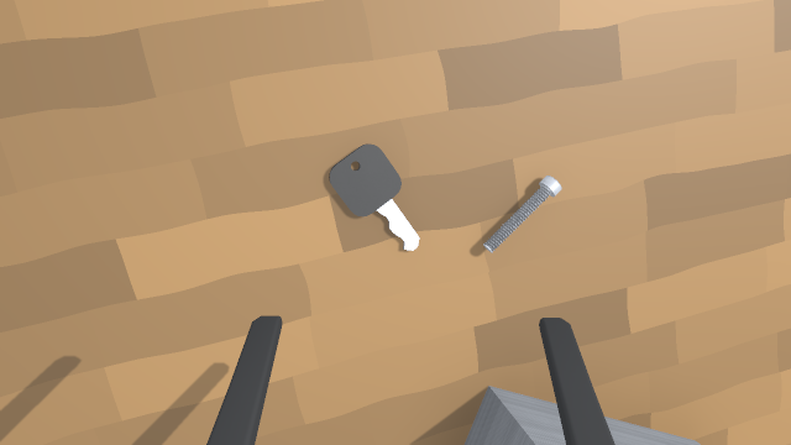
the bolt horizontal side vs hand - Right.
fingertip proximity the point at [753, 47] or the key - The key.
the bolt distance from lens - 22.5 cm.
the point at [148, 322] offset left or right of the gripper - Left by 10.6 cm.
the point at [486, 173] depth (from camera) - 22.5 cm.
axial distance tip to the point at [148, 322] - 4.6 cm.
